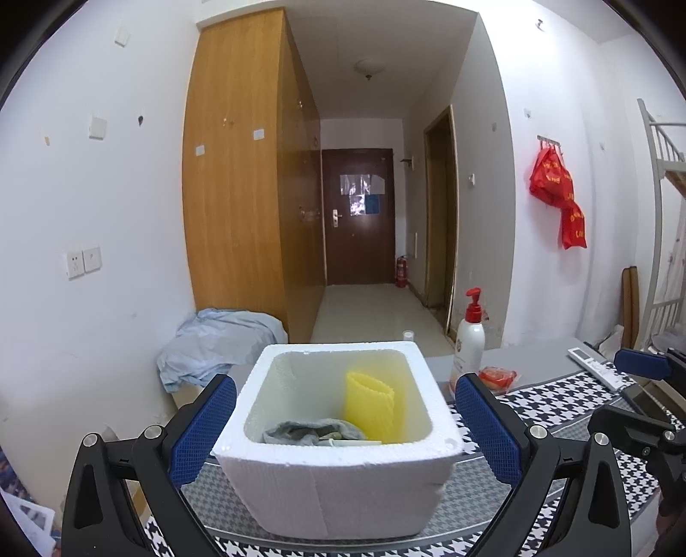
how far away is the grey crumpled cloth located at (309, 431) from the camera in this shot
Measure in centimeters. 24
Measure the straight-line distance from the yellow ribbed foam sleeve located at (370, 407) to the grey crumpled cloth located at (309, 431). Measure in centimeters. 7
nearer the camera? the yellow ribbed foam sleeve located at (370, 407) or the white polystyrene box located at (339, 463) white polystyrene box
